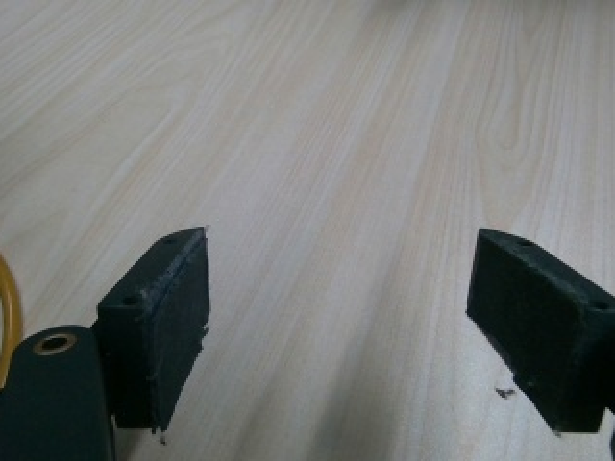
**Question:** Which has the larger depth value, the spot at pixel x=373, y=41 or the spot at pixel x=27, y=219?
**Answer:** The spot at pixel x=373, y=41

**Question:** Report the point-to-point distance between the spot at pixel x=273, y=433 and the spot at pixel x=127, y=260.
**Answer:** 8.2 cm

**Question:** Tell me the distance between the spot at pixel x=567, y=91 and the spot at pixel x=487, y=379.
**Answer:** 17.0 cm

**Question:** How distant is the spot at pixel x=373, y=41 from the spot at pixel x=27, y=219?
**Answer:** 19.9 cm

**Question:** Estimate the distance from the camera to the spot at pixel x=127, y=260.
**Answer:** 15.4 cm

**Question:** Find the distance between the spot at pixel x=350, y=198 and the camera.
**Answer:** 17.4 cm

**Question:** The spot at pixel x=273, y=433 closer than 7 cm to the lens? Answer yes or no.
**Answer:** No

